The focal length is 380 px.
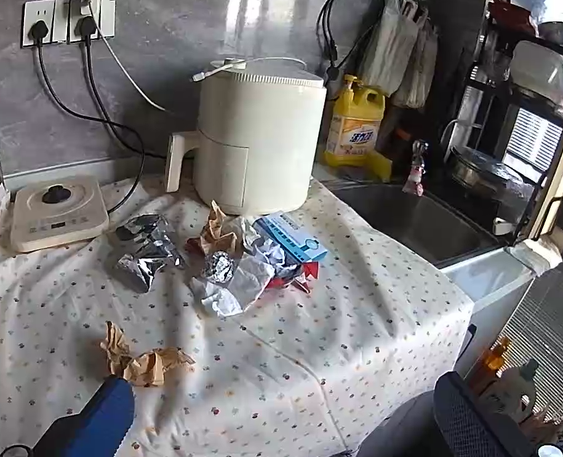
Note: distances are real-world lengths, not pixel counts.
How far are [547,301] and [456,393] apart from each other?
3.640 ft

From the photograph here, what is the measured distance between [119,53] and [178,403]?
2.074 ft

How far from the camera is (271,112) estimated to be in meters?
0.588

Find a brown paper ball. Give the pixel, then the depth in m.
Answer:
[144, 358], 0.343 m

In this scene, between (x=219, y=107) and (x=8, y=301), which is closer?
(x=8, y=301)

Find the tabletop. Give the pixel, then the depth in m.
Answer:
(344,369), 0.419 m

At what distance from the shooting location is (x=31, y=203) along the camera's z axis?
58.3 cm

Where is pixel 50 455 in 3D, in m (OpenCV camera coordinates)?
(-0.054, 0.050, 0.063)

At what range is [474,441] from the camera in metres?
0.077

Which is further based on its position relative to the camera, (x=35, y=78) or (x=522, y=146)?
(x=522, y=146)

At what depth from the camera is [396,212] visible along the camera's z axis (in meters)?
0.973

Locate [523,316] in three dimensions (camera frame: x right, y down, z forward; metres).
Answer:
(0.752, 0.251, 0.973)

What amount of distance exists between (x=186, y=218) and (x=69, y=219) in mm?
203

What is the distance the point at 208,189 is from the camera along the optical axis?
0.669m

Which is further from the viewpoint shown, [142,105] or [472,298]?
[142,105]

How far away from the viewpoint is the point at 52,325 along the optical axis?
394mm

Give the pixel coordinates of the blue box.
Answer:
[290, 245]

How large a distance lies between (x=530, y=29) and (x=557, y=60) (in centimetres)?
11.7

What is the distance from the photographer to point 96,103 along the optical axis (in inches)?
25.98

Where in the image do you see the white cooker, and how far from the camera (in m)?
(260,141), 0.609 m

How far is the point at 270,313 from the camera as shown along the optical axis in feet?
1.575
